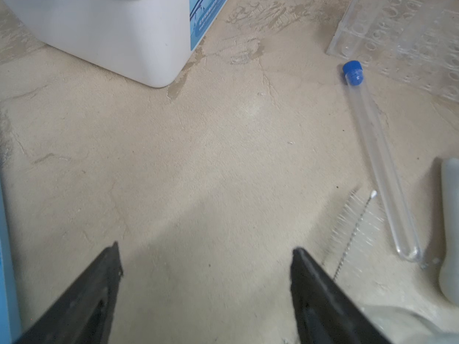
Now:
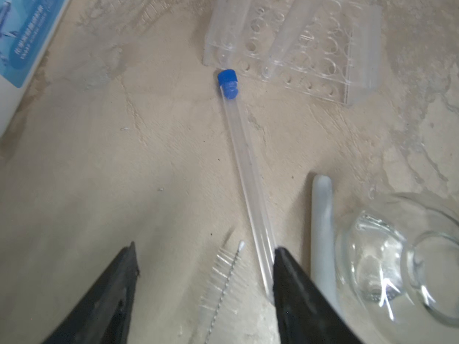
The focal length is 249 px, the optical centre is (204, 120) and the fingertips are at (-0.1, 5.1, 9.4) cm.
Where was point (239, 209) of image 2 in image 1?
[364, 172]
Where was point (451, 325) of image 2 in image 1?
out of view
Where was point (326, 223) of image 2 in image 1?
out of view
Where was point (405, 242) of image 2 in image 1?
out of view
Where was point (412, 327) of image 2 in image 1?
out of view
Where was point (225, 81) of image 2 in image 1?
[350, 70]
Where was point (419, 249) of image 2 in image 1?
out of view
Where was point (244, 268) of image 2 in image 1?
[374, 219]
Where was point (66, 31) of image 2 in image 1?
[219, 25]
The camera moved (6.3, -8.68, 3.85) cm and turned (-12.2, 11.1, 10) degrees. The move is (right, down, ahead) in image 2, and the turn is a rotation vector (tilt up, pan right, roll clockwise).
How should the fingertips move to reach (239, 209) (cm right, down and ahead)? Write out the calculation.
Match in image 1: (364, 172)
Lens distortion: small
Without the rotation = (364, 172) rotated by (12.2, -11.1, -10) degrees = (303, 94)
Disparity in y = 94 - 209 = -115 px
Pixels from centre = 94 - 120 = -26 px
Depth = (focal length * move down - pixels from centre * move ahead) / disparity = (249 * (-8.68) - (-26) * 3.85) / (-115) = (-2161.32 - (-100.1)) / (-115) = -2061.22 / (-115) = 17.9 cm
Right of the camera ~ 2.5 cm
Down from the camera ~ 6.0 cm
From the fingertips = (right, down, depth) - fingertips = (2.5, 6.0, 17.9) - (-0.1, 5.1, 9.4) = (2.6, 0.9, 8.5) cm
Between the fingers? no
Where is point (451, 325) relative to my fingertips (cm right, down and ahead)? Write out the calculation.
Match in image 1: out of view, so can't triangulate
Estimated depth ~ 11.9 cm
Right of the camera ~ 11.9 cm
Down from the camera ~ 9.2 cm
From the fingertips = (right, down, depth) - fingertips = (11.9, 9.2, 11.9) - (-0.1, 5.1, 9.4) = (12.0, 4.1, 2.5) cm
Between the fingers? no
